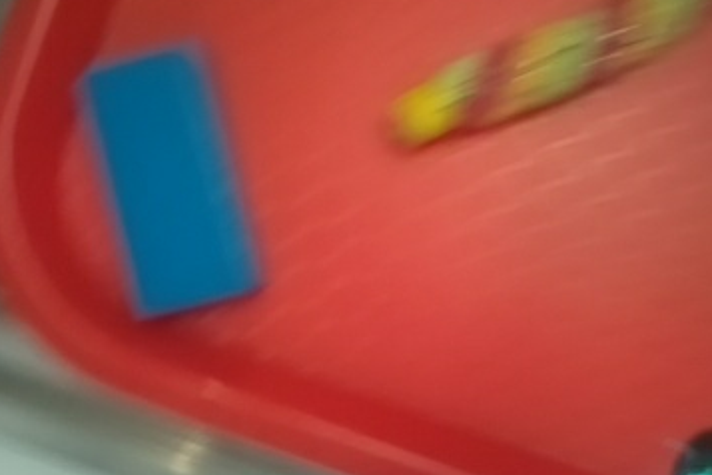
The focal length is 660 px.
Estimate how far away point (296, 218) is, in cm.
17.8
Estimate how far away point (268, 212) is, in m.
0.178
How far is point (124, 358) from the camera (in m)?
0.157
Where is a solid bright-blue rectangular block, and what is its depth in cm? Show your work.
Position in the image: (150, 104)
Opposite edges: (113, 195), (231, 166)
Size in the image = √((231 − 113)² + (195 − 166)²) = 122 px
Real size ≈ 3.0 cm
Depth = focal length × real size / size in the image = 660 × 3.0 / 122 = 16.2 cm
